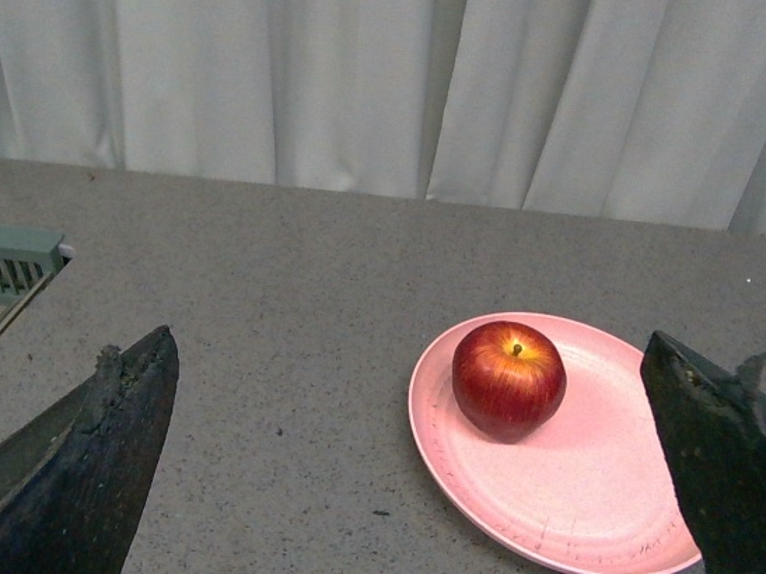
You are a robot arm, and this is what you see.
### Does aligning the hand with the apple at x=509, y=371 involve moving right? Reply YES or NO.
YES

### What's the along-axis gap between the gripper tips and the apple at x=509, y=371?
About 20.9 centimetres

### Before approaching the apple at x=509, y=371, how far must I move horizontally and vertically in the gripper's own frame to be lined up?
9.7 centimetres right, 19.7 centimetres down

